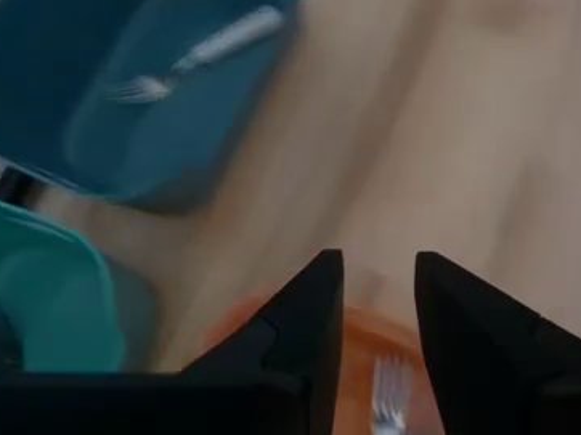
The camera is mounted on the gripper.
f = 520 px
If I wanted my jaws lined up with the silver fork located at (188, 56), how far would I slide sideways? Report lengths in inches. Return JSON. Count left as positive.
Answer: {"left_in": 5.9}
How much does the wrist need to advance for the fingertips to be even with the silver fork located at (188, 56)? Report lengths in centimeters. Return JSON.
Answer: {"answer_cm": 39.4}
